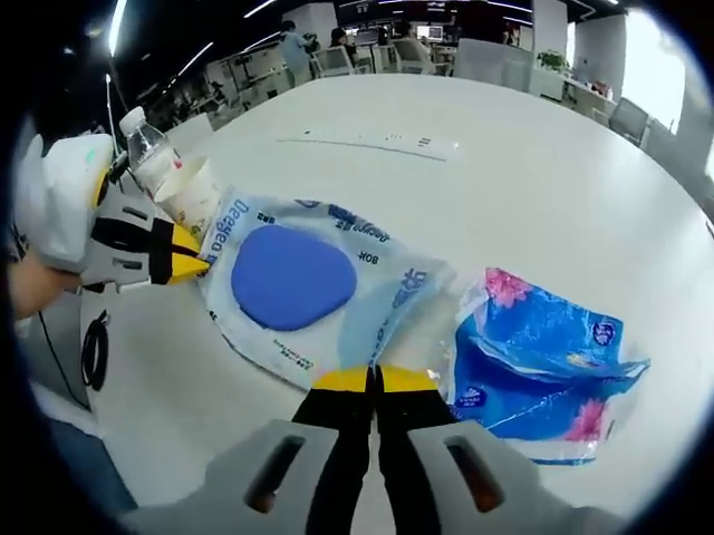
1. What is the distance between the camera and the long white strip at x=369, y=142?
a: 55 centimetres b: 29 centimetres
b
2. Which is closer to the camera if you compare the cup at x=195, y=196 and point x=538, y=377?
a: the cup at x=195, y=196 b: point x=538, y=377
b
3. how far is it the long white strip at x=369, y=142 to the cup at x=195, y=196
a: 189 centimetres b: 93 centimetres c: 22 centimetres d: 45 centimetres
c
